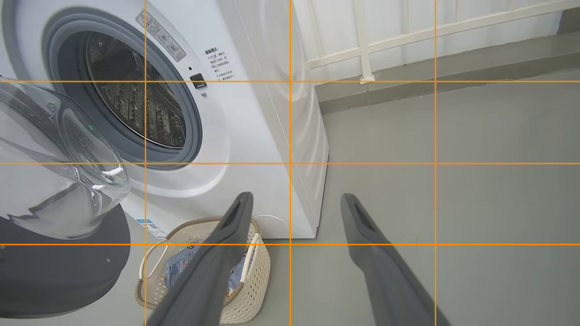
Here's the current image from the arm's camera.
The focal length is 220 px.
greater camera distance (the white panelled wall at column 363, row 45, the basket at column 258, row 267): The white panelled wall
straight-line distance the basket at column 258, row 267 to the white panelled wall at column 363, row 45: 98.7 centimeters
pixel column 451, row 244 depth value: 46.4 centimeters
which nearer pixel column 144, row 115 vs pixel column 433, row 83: Pixel column 144, row 115
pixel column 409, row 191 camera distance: 60.4 centimeters
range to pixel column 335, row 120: 104.3 centimeters
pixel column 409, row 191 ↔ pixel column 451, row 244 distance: 16.9 centimeters
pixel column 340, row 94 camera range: 105.2 centimeters
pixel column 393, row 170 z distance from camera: 68.6 centimeters
